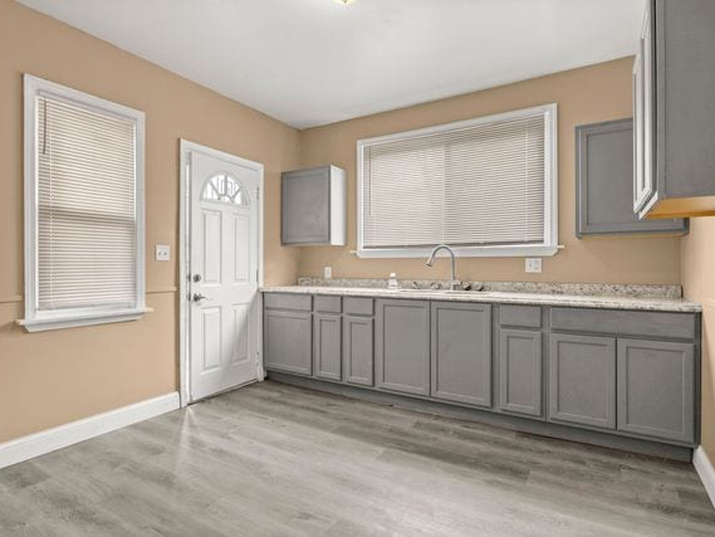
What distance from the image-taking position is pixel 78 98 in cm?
279

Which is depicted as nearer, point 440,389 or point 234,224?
point 440,389

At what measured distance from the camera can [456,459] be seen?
8.40 ft

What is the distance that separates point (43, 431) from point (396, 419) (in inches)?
91.5

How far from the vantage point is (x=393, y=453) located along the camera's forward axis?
2.64 metres

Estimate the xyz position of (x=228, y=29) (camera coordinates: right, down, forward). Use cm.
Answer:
(-87, -160, 285)

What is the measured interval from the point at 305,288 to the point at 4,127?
244cm

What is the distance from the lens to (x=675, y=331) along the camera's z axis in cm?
248

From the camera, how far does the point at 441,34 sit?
291cm

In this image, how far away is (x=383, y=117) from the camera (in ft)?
14.2

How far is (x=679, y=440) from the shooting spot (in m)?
2.48

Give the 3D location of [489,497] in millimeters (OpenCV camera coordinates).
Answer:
(655, 1138, 2136)

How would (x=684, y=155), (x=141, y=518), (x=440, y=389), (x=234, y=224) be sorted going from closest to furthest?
(x=684, y=155) → (x=141, y=518) → (x=440, y=389) → (x=234, y=224)

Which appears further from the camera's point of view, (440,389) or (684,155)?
(440,389)

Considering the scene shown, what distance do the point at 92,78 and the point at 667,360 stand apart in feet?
13.4

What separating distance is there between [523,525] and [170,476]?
71.1 inches

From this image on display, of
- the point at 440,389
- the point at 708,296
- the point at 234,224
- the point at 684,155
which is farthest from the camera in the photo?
the point at 234,224

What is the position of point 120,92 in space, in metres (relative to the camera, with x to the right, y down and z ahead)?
(-1.73, -1.28, 3.07)

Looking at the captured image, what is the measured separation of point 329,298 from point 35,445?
227cm

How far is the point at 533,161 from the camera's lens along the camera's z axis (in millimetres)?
3540

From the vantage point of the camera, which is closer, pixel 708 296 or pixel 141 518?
pixel 141 518

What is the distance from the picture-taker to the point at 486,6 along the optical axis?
262 cm

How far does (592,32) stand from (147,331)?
3812 mm
